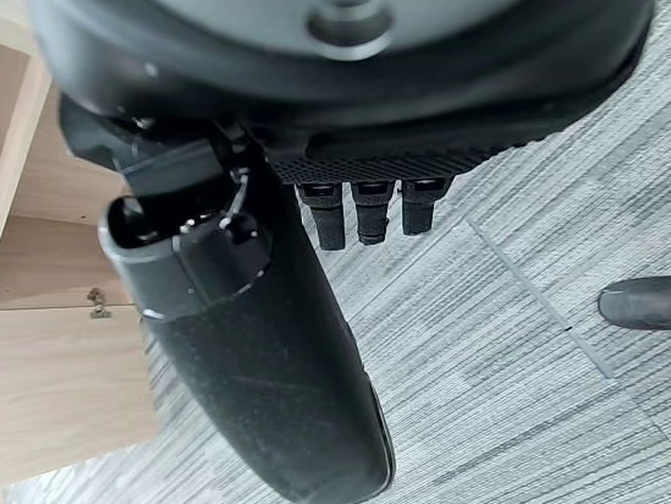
Operator: Depth difference? the point at (639, 292) vs. the point at (285, 332).
A. 0.617 meters
B. 0.417 meters
Robot: B
Operator: Depth difference? the point at (512, 266) vs. the point at (302, 427).
A. 0.939 meters
B. 0.509 meters
Robot: B
Operator: Depth difference? the point at (455, 247) vs. the point at (623, 110).
A. 0.183 meters
B. 0.125 meters
Robot: B
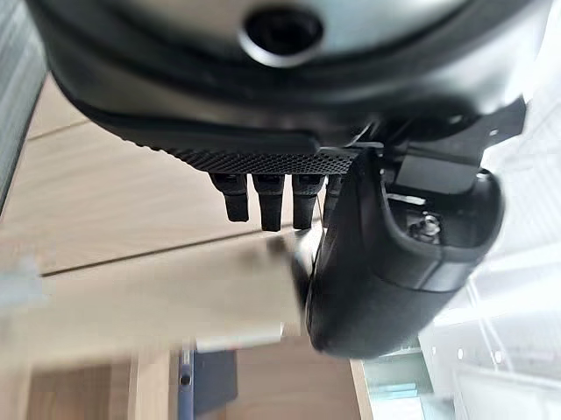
Operator: Depth difference? the point at (271, 217) vs. the point at (330, 280).
A. 0.050 meters
B. 0.024 meters
C. 0.104 meters
Robot: C
Operator: Depth difference? the point at (230, 185) vs. the point at (344, 71).
A. 0.128 meters
B. 0.086 meters
Robot: B
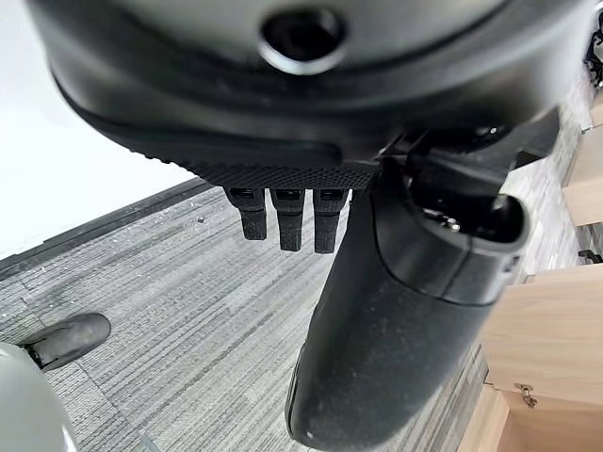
Operator: Depth difference? the point at (382, 362) vs. the point at (100, 60).
A. 0.047 meters
B. 0.026 meters
C. 0.015 meters
Robot: B
Operator: Depth difference? the point at (488, 435) vs. the point at (41, 350).
A. 1.215 meters
B. 0.827 meters
C. 0.563 meters
Robot: C
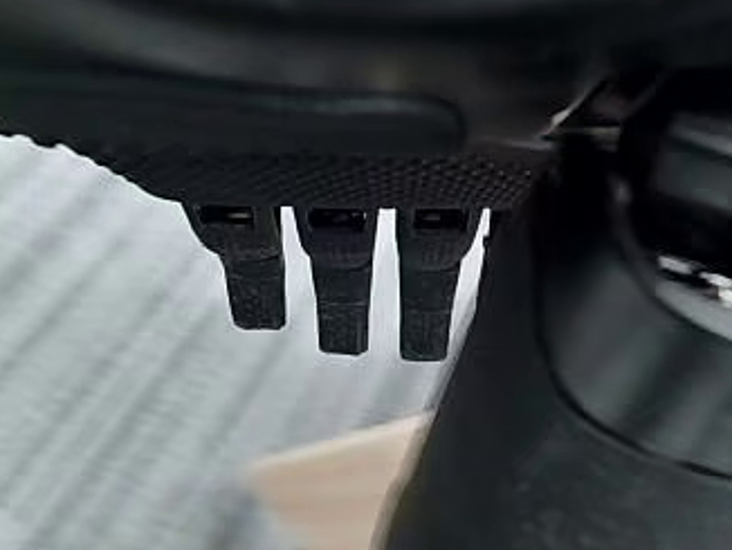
Operator: Depth difference? the point at (66, 459) vs. the point at (566, 483).
A. 0.308 meters
B. 0.816 meters
C. 0.501 meters
Robot: C
Operator: Depth difference? the point at (407, 324) vs. the point at (506, 436).
A. 0.098 meters
B. 0.147 meters
Robot: A
